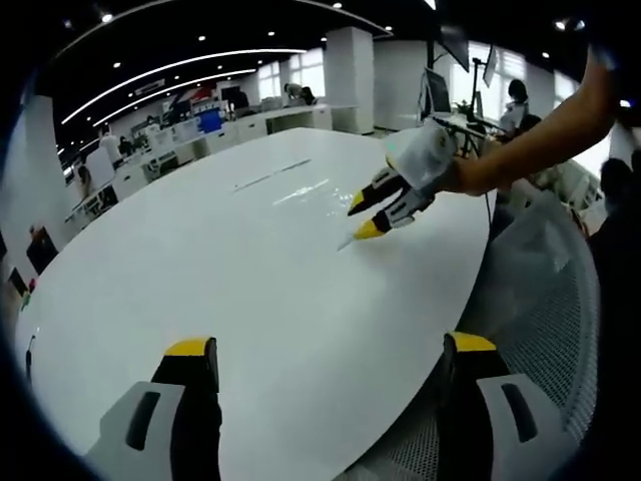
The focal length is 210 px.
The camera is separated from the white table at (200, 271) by 30.8 centimeters.
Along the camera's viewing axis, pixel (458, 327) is 22.3 centimeters out.
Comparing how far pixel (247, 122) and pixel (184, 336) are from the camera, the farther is pixel (247, 122).
